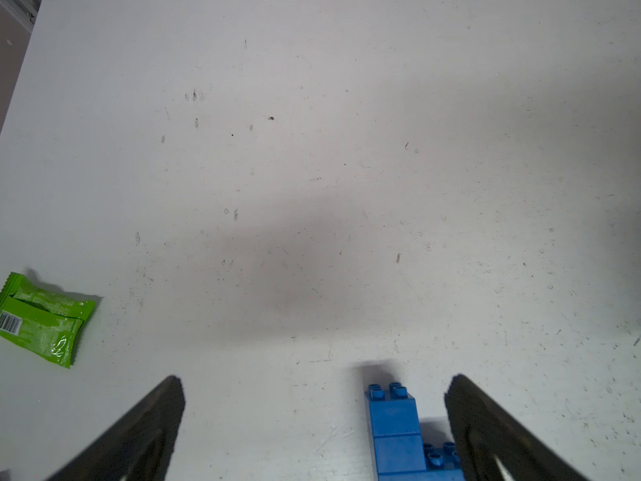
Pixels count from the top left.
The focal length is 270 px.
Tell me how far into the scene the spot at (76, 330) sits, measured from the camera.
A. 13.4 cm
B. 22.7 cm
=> B
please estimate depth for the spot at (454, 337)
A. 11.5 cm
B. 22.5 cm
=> B
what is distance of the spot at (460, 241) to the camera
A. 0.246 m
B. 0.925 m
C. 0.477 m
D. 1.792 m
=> A
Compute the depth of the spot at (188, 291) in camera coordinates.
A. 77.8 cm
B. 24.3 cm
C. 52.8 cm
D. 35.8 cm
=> B
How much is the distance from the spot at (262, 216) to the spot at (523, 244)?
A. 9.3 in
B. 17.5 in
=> A
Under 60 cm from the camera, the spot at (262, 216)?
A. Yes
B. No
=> A
